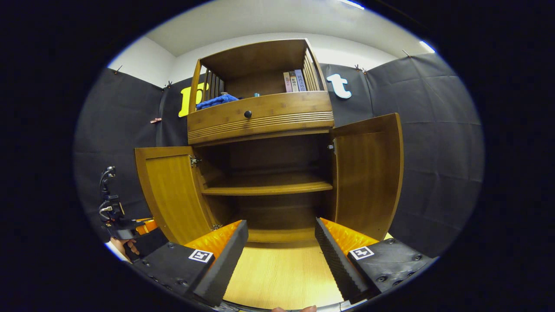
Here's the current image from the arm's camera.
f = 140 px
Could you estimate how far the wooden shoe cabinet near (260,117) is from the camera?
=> 45.0 cm
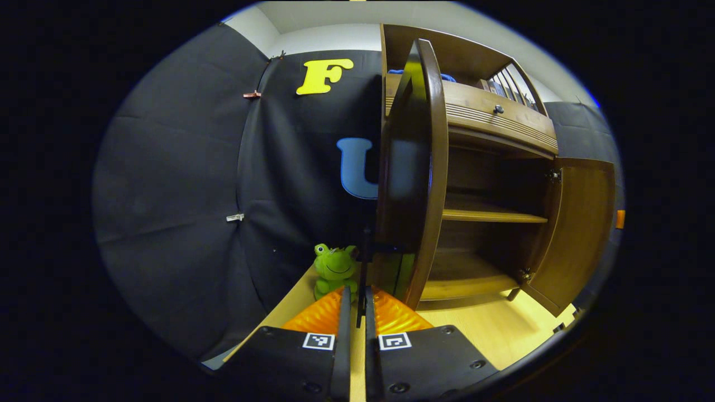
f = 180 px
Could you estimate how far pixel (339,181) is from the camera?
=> 81.6 cm
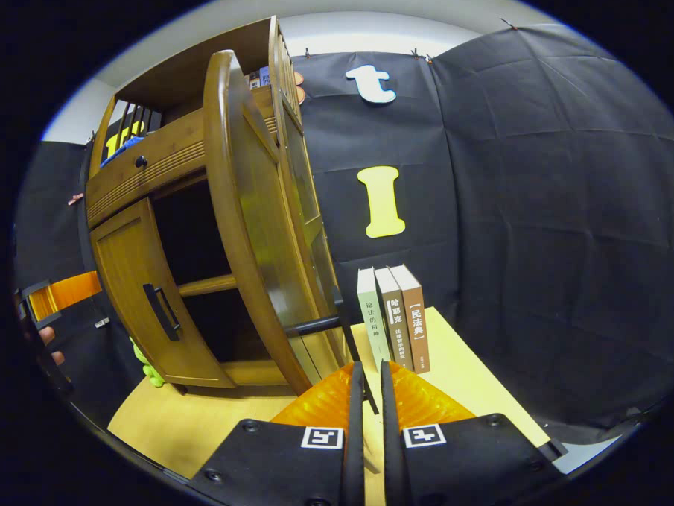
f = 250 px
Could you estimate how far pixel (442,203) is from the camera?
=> 99.4 cm
